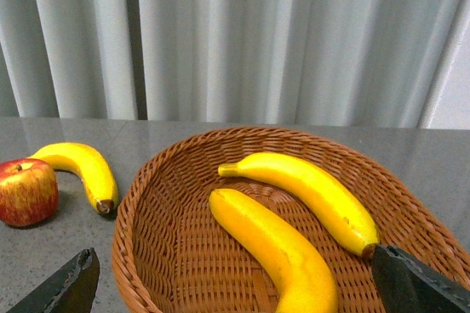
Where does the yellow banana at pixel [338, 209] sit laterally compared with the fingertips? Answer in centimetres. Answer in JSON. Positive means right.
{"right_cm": 12}
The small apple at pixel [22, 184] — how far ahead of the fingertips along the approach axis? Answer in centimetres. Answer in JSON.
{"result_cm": 21}
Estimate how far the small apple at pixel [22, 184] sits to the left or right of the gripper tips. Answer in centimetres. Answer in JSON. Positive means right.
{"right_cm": -18}
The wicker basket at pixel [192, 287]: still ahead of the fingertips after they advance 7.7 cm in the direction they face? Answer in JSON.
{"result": true}
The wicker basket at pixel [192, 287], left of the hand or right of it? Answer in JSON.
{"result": "left"}
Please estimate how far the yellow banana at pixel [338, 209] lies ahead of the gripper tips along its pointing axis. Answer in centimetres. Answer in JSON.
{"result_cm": 18}
